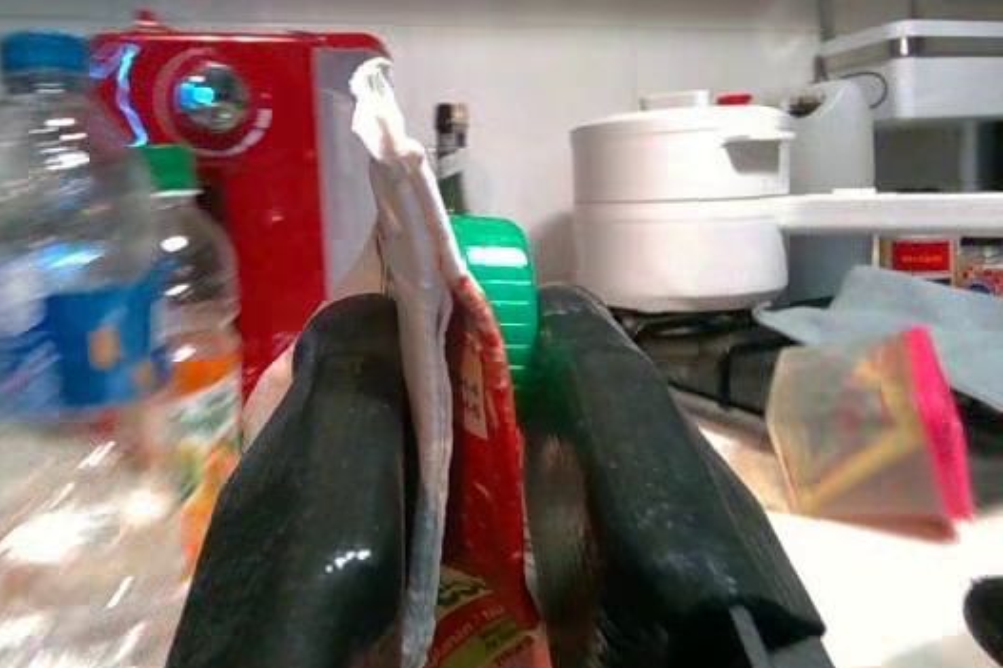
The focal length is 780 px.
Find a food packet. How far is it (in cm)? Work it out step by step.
Pixel: (861, 412)
Endpoints: (852, 344), (880, 519)
Size in the image = √((880 − 852)² + (519 − 344)²) = 177 px
Physical size ≈ 8.1 cm
Depth = focal length × physical size ÷ size in the image = 780 × 8.1 ÷ 177 = 35.7 cm
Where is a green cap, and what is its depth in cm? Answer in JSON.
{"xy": [172, 164], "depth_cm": 32.1}
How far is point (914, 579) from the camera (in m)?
0.298
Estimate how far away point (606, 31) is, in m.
0.899
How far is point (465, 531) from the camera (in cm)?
7.9
